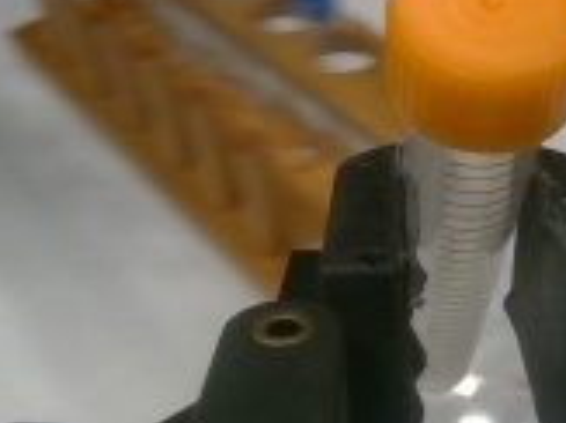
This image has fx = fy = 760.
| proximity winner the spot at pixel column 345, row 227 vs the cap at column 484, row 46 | The cap at column 484, row 46. |
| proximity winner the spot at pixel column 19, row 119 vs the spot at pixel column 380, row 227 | The spot at pixel column 380, row 227. |
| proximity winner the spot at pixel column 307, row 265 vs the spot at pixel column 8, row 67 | The spot at pixel column 307, row 265. |
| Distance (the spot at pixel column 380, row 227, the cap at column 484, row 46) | 1.2 inches. |
